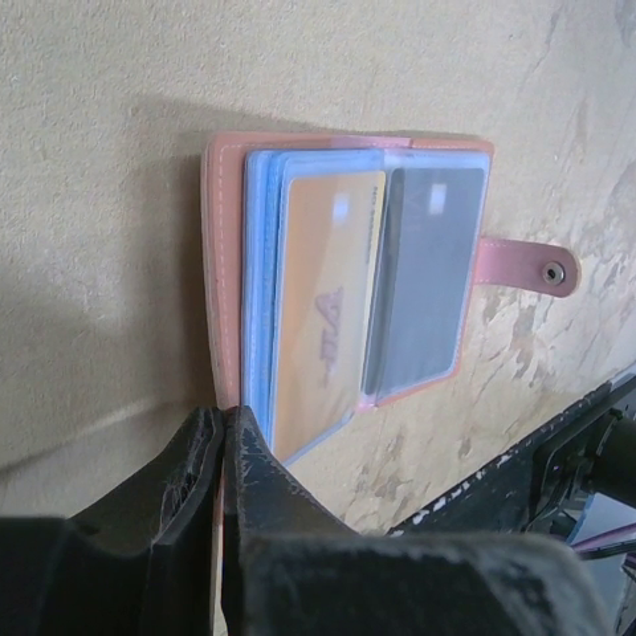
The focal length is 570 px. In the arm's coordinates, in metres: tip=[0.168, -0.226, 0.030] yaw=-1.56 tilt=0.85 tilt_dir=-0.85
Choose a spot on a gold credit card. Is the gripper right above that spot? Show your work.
Gold credit card: at (334, 215)
Going straight down, the gripper lands at: (174, 390)
Offset right in the picture ~ 0.041 m
Offset up in the picture ~ 0.049 m
Picture right, in the arm's axes = (cos(yaw), sin(yaw)) = (cos(-1.56), sin(-1.56)) = (0.011, -1.000)
Picture up, in the arm's axes = (-sin(yaw), cos(yaw)) = (1.000, 0.011)
Move = offset right * picture right + offset up * picture up = 0.041 * (0.011, -1.000) + 0.049 * (1.000, 0.011) = (0.049, -0.040) m
Target = tip + move = (0.168, -0.226) + (0.049, -0.040) = (0.217, -0.266) m
Length of the move = sqrt(0.049**2 + (-0.040)**2) = 0.063 m
Lined up (within 0.02 m)? 0.063 >= 0.02, so no
